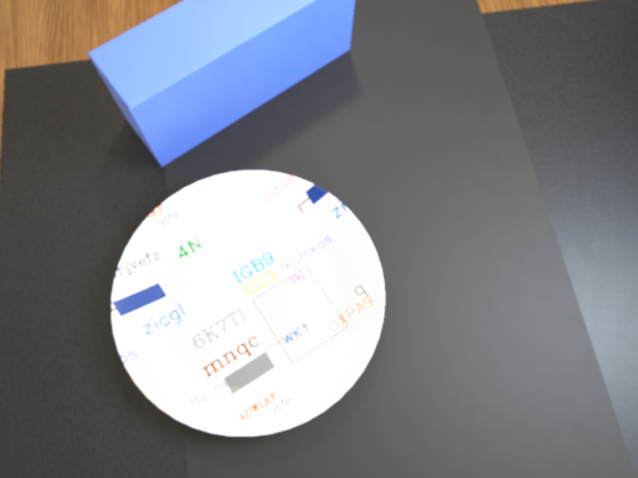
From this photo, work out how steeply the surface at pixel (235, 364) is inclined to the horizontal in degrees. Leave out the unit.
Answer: 0
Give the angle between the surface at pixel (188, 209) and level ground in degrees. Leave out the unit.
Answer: 24
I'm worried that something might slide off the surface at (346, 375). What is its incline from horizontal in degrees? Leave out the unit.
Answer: 27
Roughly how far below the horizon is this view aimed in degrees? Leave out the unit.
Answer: 70
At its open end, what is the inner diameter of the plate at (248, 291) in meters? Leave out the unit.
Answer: 0.22
